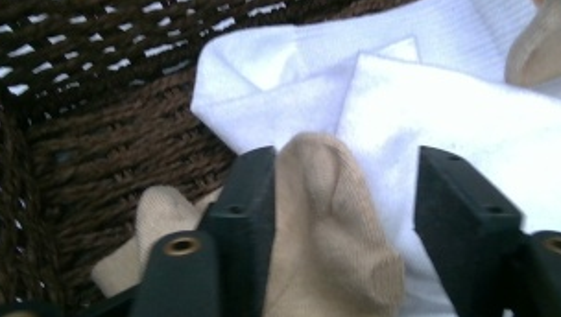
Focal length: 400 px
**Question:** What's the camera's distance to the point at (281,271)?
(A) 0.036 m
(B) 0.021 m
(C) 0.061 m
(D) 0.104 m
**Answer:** (D)

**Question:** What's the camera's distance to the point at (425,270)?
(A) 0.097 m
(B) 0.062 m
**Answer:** (A)

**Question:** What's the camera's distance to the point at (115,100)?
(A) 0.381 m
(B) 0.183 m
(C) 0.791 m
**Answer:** (B)

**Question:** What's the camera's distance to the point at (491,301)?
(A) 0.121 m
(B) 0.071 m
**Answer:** (B)

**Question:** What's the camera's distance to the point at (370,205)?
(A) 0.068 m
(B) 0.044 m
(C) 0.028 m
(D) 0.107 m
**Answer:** (D)

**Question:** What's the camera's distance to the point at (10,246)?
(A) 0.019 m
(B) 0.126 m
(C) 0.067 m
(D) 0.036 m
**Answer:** (B)

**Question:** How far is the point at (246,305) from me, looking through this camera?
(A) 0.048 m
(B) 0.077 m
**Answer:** (B)

